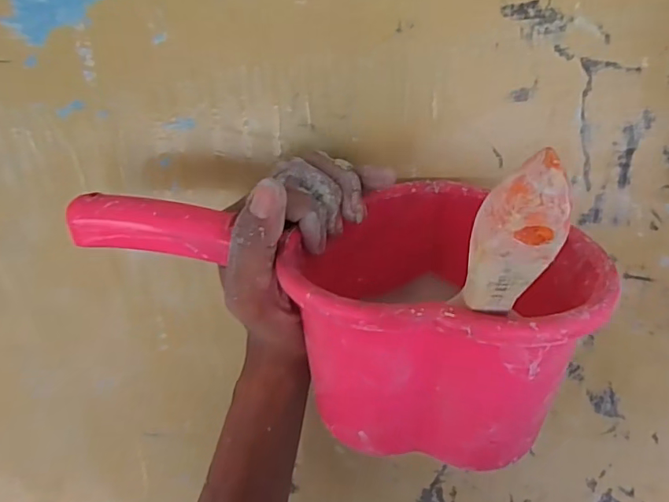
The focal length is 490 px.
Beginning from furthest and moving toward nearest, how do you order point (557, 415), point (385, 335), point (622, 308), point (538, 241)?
1. point (557, 415)
2. point (622, 308)
3. point (385, 335)
4. point (538, 241)

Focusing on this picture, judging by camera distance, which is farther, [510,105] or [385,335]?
[510,105]

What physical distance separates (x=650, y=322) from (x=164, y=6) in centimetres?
38.9

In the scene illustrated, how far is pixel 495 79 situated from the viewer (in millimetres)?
299

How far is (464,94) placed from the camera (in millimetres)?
303

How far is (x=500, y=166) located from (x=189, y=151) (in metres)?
0.203

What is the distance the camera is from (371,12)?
286mm

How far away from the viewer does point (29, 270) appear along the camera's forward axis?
356 millimetres

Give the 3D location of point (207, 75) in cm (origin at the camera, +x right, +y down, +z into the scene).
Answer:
(-7.8, -10.8, 30.4)

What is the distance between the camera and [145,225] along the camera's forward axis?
26.5 cm

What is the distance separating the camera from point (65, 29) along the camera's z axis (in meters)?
0.295

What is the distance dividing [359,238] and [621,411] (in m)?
0.259

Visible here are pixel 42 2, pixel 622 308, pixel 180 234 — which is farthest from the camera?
pixel 622 308

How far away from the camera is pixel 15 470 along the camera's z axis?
0.421 meters

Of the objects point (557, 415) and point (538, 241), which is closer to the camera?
point (538, 241)

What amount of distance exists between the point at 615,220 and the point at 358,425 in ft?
0.708

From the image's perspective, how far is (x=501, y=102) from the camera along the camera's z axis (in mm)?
304

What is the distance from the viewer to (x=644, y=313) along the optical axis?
35.5 cm

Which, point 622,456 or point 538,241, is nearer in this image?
point 538,241

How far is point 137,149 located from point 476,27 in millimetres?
226

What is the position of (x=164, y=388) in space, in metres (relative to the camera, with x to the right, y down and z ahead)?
(-0.138, 0.111, 0.400)

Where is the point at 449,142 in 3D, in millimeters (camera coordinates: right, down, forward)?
(73, -69, 315)

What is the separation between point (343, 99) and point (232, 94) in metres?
0.069
